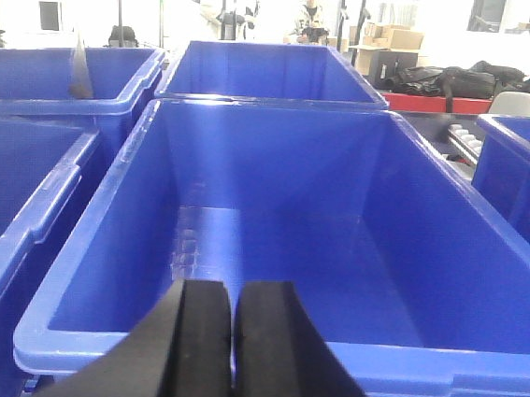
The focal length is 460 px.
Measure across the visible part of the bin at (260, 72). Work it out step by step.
Real size ≈ 33.4 cm
Edges: (169, 67), (363, 79)
Size in the image = sqrt((363 - 169)^2 + (79 - 67)^2) = 194 px
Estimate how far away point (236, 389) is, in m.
0.08
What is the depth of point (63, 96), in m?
0.86
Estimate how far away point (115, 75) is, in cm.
83.9
